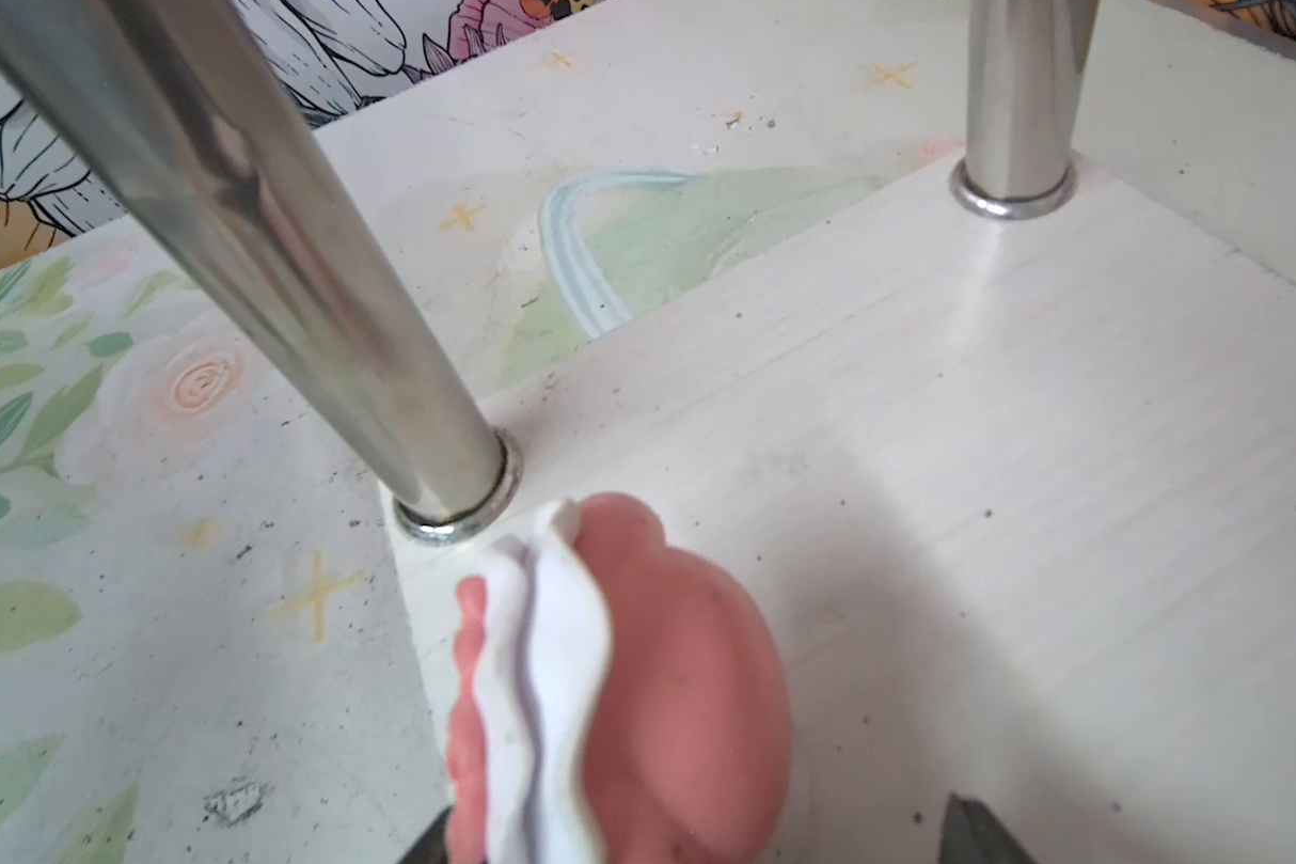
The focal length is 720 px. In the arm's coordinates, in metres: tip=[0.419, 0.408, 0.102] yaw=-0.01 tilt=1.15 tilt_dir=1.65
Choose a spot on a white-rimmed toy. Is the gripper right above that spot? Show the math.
White-rimmed toy: at (627, 731)
Spot straight below the gripper: (701, 844)
Gap right in the image ≈ -0.001 m
Gap up in the image ≈ 0.003 m
Image right, in the arm's axes = (cos(yaw), sin(yaw)) = (cos(-0.01), sin(-0.01)) = (1.000, -0.010)
Image up, in the arm's axes = (-sin(yaw), cos(yaw)) = (0.010, 1.000)
Move = gap right × image right + gap up × image up = -0.001 × (1.000, -0.010) + 0.003 × (0.010, 1.000) = (-0.001, 0.003) m
Goal = tip + move = (0.419, 0.408) + (-0.001, 0.003) = (0.418, 0.411) m
Distance to move = √((-0.001)² + 0.003²) = 0.003 m
Lined up (within 0.02 m)? 0.003 < 0.02, so yes
